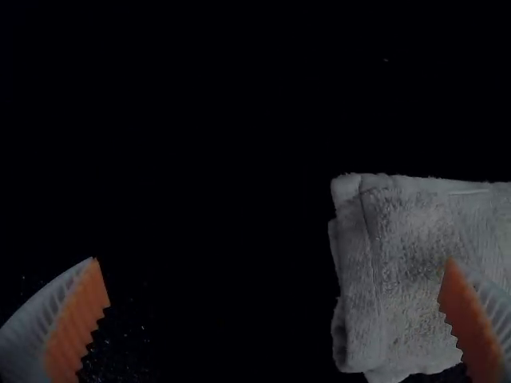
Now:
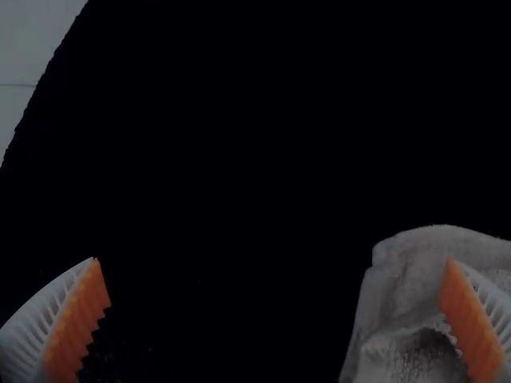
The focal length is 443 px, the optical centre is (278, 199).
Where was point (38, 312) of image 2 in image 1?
on the gripper
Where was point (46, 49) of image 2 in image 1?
out of view
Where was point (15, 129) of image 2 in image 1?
out of view
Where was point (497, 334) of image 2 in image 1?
on the gripper
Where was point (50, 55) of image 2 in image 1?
out of view
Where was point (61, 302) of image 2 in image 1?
on the gripper
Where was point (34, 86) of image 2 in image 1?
out of view
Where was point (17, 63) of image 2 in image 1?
out of view
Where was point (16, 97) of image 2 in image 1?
out of view
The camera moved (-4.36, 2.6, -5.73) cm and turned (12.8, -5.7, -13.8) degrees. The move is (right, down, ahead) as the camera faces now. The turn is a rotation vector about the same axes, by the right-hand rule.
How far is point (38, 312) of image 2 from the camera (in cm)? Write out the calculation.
Same point in image 1: it moves with the camera, so can't triangulate
Estimated depth ≈ 8.7 cm
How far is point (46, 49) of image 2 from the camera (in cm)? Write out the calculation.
Same point in image 1: out of view, so can't triangulate
Estimated depth ≈ 29.6 cm
